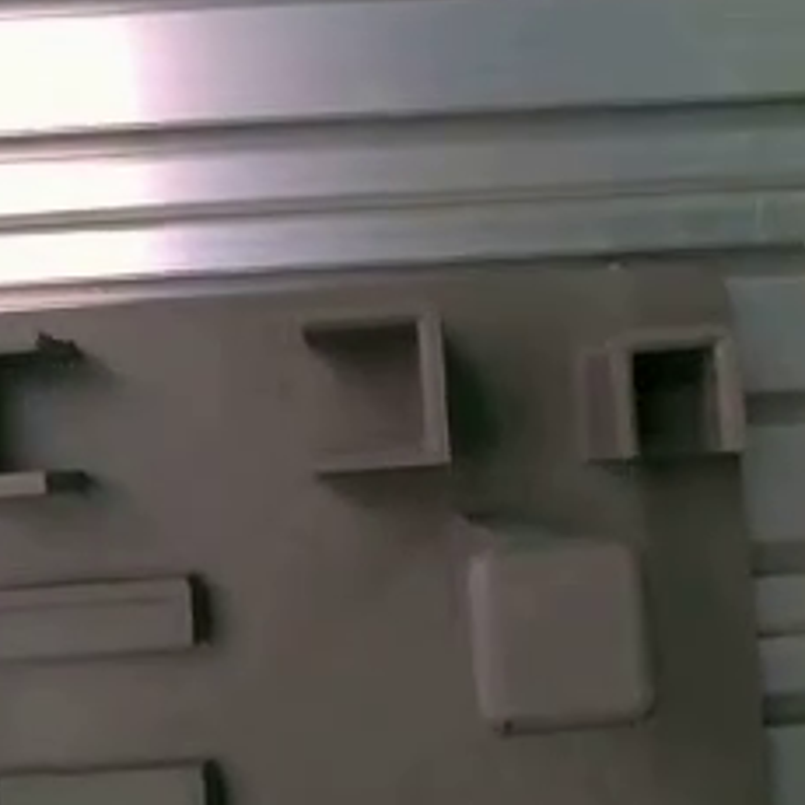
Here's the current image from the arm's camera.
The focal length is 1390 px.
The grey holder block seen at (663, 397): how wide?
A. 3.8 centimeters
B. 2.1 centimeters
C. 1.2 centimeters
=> A
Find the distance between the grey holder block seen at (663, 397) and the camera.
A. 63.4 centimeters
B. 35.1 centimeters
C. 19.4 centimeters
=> B
